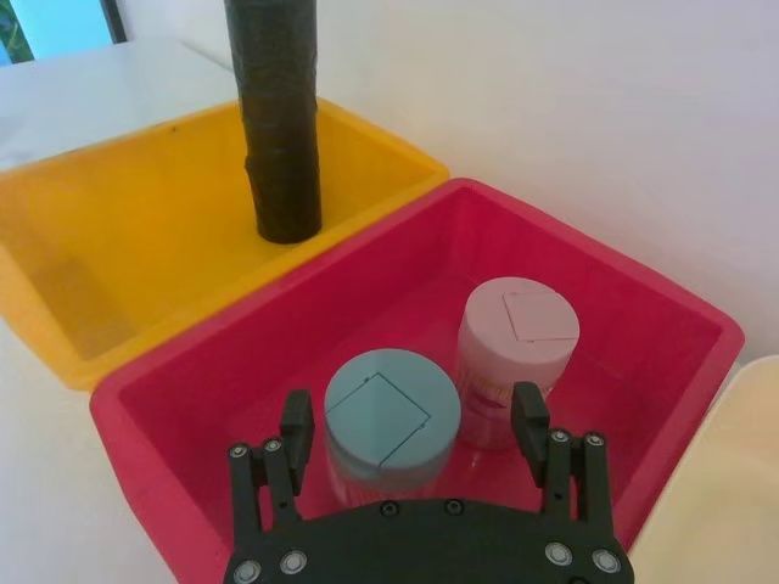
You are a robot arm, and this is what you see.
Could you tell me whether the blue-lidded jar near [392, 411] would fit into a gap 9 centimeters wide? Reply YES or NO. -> YES
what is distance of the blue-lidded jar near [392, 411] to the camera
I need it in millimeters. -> I'd say 171 millimeters.
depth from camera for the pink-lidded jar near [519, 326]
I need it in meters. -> About 0.204 meters.
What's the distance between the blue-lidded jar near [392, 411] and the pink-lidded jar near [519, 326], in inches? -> It's about 2.7 inches.
